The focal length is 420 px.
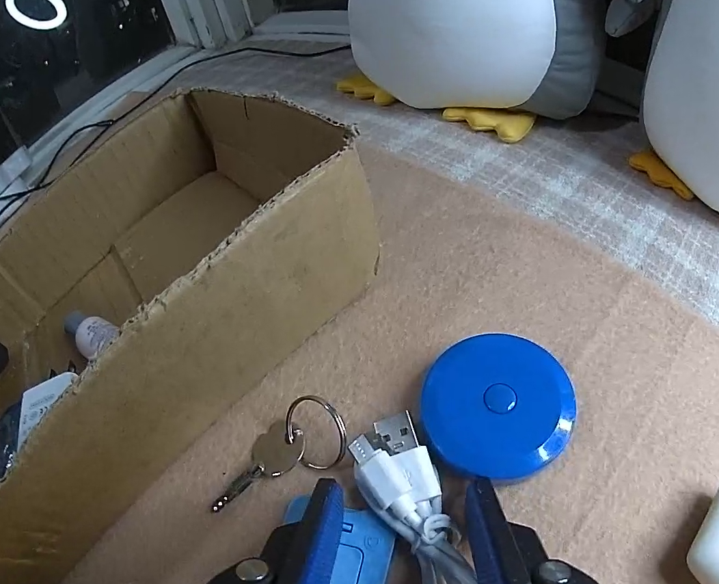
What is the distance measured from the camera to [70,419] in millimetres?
89

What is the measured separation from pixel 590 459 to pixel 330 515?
0.086 m

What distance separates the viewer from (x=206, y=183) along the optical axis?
0.245m

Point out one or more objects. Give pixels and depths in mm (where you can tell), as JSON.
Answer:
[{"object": "tan-covered bench", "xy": [640, 386], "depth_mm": 125}, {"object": "ring", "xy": [281, 455]}, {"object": "white USB cable", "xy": [415, 496]}]

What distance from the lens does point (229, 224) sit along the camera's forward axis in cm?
21.1

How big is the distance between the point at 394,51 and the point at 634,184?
160mm

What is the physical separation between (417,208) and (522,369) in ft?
0.335

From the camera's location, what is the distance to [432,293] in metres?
0.167

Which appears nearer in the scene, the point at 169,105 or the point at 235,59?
the point at 169,105

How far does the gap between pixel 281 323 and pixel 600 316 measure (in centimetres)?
12.0

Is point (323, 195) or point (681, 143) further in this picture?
point (681, 143)

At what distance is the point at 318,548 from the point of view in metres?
0.078

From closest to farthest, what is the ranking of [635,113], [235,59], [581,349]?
[581,349]
[635,113]
[235,59]

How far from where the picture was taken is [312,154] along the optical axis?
157 mm

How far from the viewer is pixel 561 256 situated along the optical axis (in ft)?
0.549

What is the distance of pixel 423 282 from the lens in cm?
17.1

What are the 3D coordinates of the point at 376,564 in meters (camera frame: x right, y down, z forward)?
(0.004, 0.078, 0.104)

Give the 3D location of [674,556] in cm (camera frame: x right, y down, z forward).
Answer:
(10.0, 7.9, 8.6)
